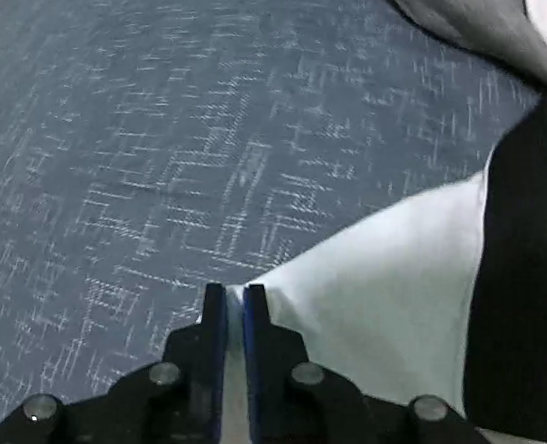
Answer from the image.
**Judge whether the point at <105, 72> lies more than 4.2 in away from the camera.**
Yes

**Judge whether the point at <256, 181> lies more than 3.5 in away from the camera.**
Yes

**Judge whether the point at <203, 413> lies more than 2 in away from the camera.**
Yes

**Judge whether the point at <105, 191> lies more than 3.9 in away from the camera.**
Yes

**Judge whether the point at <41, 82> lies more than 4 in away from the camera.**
Yes

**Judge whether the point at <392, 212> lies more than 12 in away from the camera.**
No

